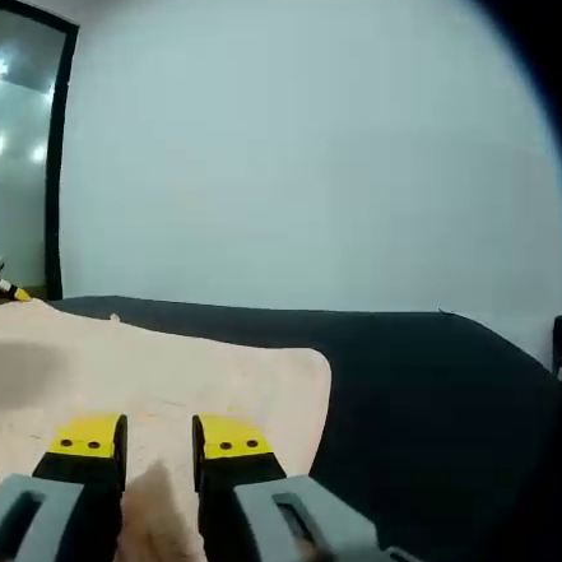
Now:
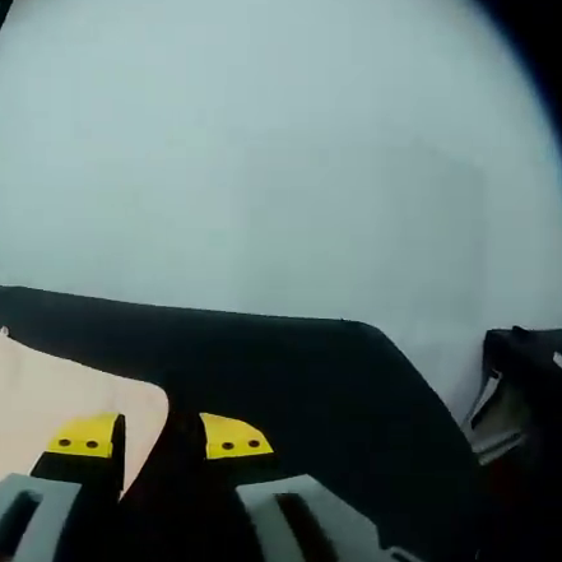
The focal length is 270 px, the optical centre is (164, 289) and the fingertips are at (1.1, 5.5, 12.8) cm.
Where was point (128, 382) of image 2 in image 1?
[273, 353]
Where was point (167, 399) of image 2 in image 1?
[327, 366]
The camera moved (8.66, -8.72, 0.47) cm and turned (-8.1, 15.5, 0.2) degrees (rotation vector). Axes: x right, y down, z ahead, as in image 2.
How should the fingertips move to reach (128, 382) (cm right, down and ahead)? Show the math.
Same point in image 1: (273, 353)
Lens distortion: small
Corrected for the turn = (273, 353) rotated by (8.1, -15.5, -0.2) degrees = (193, 310)
Shift in y = 310 − 382 = -72 px
Pixels from centre = 310 − 289 = 21 px
Depth = (focal length × move down − pixels from centre × move ahead) ÷ shift = (270 × (-8.72) − 21 × 0.47) ÷ (-72) = (-2354.4 − 9.87) ÷ (-72) = -2364.27 ÷ (-72) = 32.8 cm
Right of the camera ≈ -4.6 cm
Down from the camera ≈ 12.0 cm
From the fingertips = (right, down, depth) − fingertips = (-4.6, 12.0, 32.8) − (1.1, 5.5, 12.8) = (-5.7, 6.5, 20.0) cm
Would closing now pinch that exact spot? no
